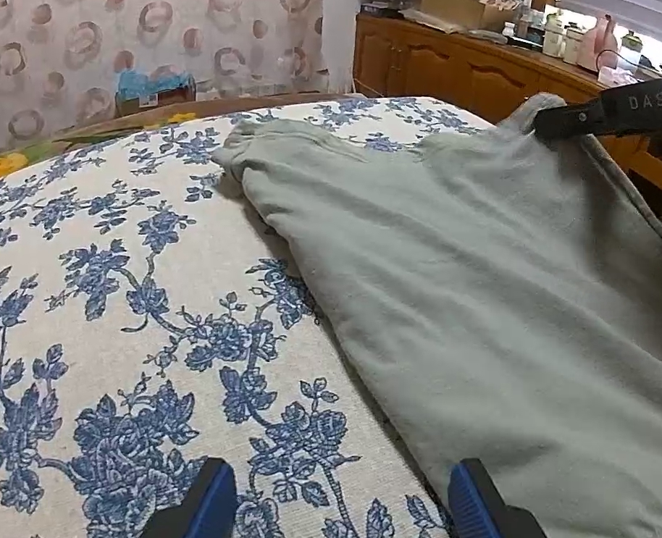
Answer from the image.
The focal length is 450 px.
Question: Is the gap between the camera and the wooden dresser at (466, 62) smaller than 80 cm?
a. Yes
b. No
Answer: b. No

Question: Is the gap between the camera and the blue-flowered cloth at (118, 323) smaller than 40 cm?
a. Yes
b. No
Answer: a. Yes

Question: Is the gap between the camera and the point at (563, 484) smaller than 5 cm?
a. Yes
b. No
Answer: b. No

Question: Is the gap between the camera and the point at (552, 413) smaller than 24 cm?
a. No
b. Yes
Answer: b. Yes

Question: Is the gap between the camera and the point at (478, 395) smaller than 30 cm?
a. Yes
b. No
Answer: a. Yes

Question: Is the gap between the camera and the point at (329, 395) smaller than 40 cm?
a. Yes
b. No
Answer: a. Yes

